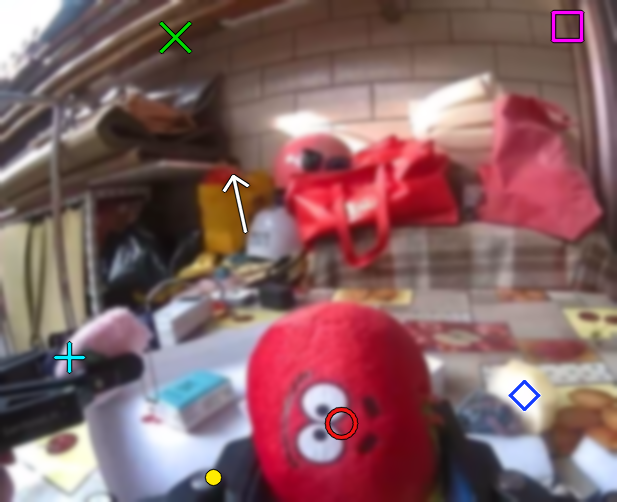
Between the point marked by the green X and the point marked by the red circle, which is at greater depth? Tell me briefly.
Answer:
Probably the point marked by the green X.
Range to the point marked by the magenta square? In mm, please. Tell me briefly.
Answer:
769 mm or so.
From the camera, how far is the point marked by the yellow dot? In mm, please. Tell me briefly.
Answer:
Somewhere near 73 mm.
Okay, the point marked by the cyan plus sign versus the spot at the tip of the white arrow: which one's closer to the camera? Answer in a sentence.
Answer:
The point marked by the cyan plus sign is the nearer one.
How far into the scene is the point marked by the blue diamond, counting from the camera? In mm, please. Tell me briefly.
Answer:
Roughly 241 mm.
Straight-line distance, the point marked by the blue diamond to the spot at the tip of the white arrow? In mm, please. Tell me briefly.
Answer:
Estimated: 1015 mm.
